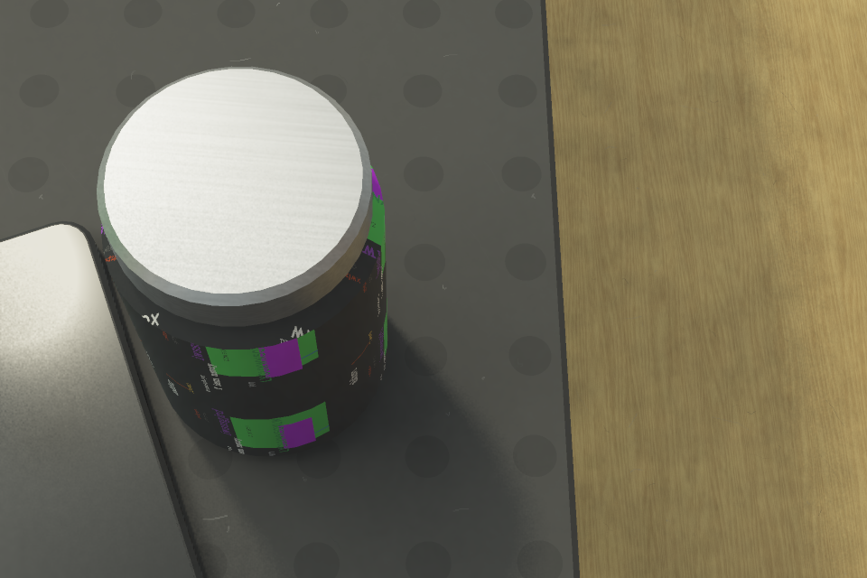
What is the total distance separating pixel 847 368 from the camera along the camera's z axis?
4.448 ft

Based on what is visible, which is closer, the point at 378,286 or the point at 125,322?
the point at 378,286

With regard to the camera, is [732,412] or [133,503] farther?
[732,412]

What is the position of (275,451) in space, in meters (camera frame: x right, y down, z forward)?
(-0.043, 0.044, 0.368)

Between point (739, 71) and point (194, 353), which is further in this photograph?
point (739, 71)

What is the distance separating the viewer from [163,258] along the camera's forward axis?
11.33 inches

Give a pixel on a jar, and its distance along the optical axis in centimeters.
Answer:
(250, 256), 28.8 centimeters

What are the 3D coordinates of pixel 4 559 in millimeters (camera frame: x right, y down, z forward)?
(-114, 72, 356)

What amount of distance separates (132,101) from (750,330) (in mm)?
1039

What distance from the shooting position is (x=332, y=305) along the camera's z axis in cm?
30.4

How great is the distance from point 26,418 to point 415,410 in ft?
0.36

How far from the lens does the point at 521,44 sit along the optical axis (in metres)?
0.44

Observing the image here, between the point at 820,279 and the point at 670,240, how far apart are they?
15.9cm

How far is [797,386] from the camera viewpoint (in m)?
1.35

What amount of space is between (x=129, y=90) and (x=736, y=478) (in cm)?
99.2

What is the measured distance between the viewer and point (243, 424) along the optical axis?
1.140ft

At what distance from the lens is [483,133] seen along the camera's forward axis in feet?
1.39

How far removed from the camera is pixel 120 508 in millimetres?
362
